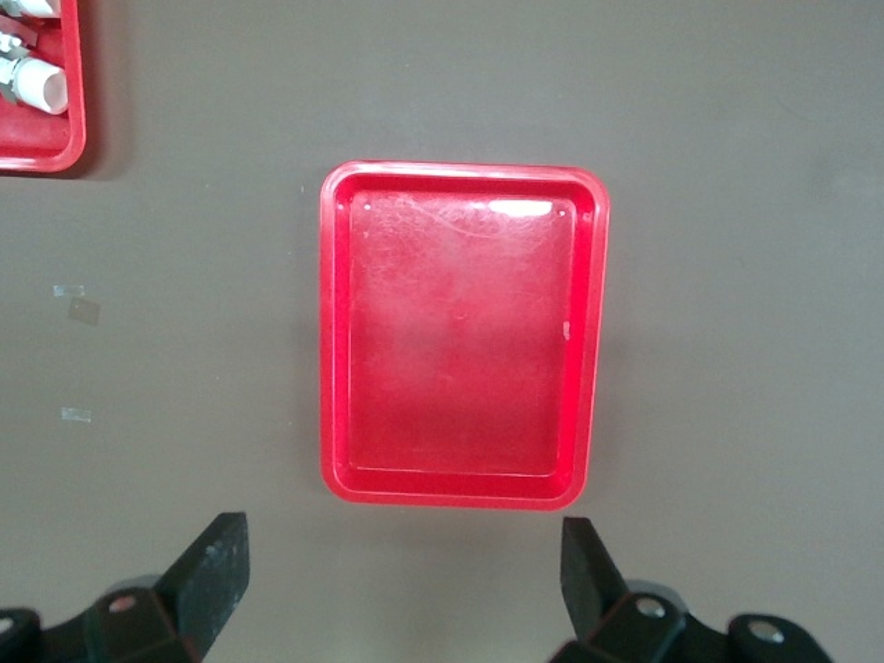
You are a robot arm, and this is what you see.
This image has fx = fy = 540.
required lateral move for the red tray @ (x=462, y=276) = right
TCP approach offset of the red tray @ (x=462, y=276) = 373 millimetres
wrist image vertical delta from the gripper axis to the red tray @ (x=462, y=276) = up 73 millimetres
